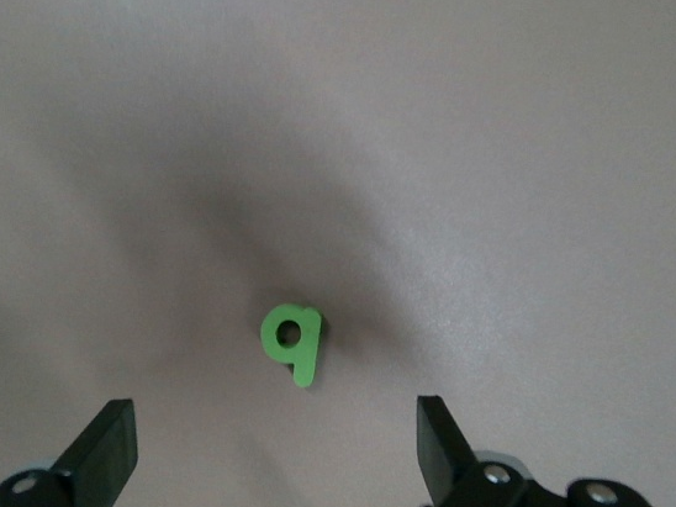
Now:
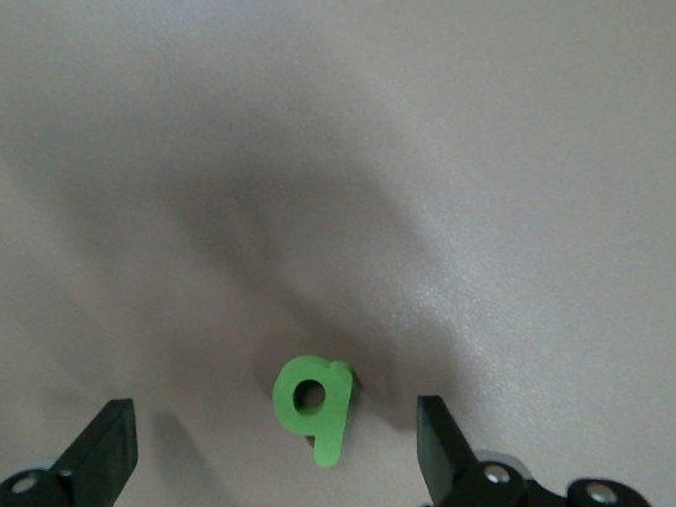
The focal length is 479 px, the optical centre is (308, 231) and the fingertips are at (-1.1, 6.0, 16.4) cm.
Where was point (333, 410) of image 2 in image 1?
[307, 343]
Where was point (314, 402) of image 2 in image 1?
[292, 338]
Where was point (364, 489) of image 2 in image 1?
[334, 405]
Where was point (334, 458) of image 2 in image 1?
[309, 380]
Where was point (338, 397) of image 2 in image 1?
[310, 334]
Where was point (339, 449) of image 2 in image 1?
[313, 374]
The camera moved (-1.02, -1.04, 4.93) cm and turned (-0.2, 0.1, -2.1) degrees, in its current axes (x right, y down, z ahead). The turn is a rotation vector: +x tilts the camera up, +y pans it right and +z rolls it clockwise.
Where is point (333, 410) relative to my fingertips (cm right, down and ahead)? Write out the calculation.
Same point in image 1: (307, 343)
Lens distortion: small
Without the rotation = (307, 343) rotated by (0.2, -0.1, 2.1) degrees = (302, 341)
Shift in y = 341 - 410 = -69 px
Pixels from centre = 341 - 231 = 110 px
Depth = (focal length × move down - pixels from centre × move ahead) / shift = (479 × (-1.04) - 110 × 4.93) / (-69) = (-498.16 - 542.3) / (-69) = -1040.46 / (-69) = 15.1 cm
Right of the camera = (x - centre x) × depth / focal length = (333 - 308) × 15.1 / 479 = 0.8 cm
Down from the camera = (y - centre y) × depth / focal length = (410 - 231) × 15.1 / 479 = 5.6 cm
From the fingertips = (right, down, depth) - fingertips = (0.8, 5.6, 15.1) - (-1.1, 6.0, 16.4) = (1.9, -0.4, -1.3) cm
Would closing now pinch that exact spot? yes
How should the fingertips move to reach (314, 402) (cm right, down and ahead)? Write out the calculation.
Same point in image 1: (292, 338)
Lens distortion: small
Without the rotation = (292, 338) rotated by (0.2, -0.1, 2.1) degrees = (287, 336)
Shift in y = 336 - 402 = -66 px
Pixels from centre = 336 - 231 = 105 px
Depth = (focal length × move down - pixels from centre × move ahead) / shift = (479 × (-1.04) - 105 × 4.93) / (-66) = (-498.16 - 517.65) / (-66) = -1015.81 / (-66) = 15.4 cm
Right of the camera = (x - centre x) × depth / focal length = (314 - 308) × 15.4 / 479 = 0.2 cm
Down from the camera = (y - centre y) × depth / focal length = (402 - 231) × 15.4 / 479 = 5.5 cm
From the fingertips = (right, down, depth) - fingertips = (0.2, 5.5, 15.4) - (-1.1, 6.0, 16.4) = (1.3, -0.5, -1.0) cm
Would closing now pinch that exact spot? yes
